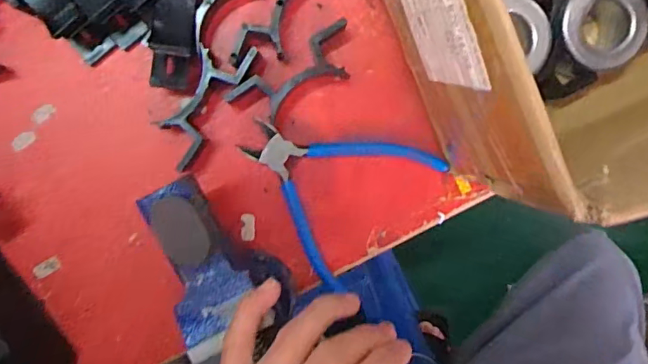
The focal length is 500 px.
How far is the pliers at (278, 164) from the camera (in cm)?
38.0
